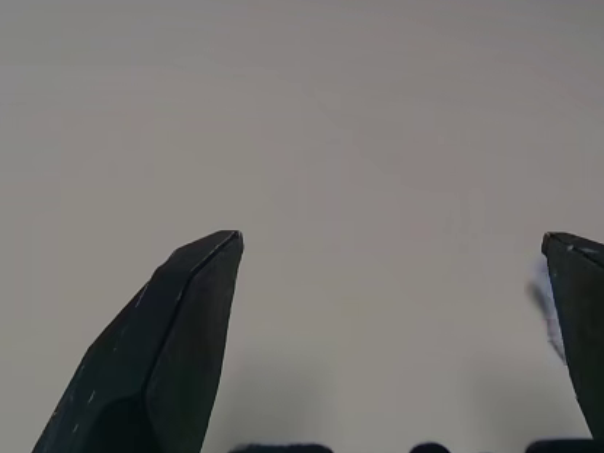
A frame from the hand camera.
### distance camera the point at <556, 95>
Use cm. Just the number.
38.1

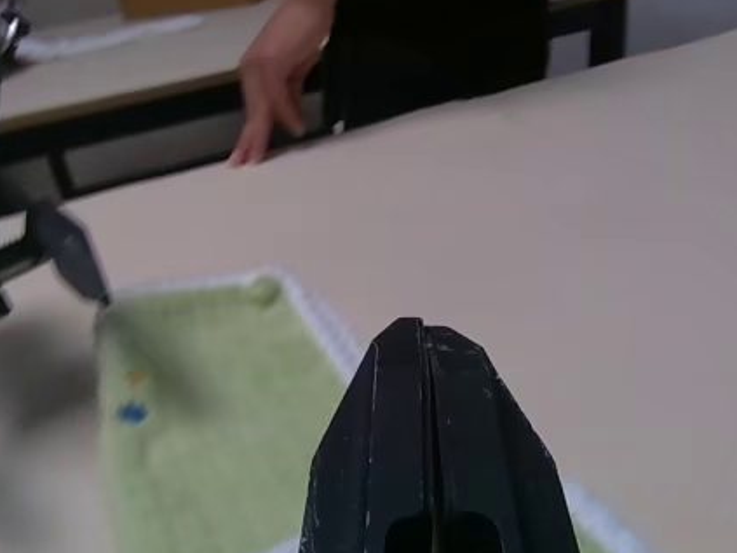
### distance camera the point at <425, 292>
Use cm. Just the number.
36.6

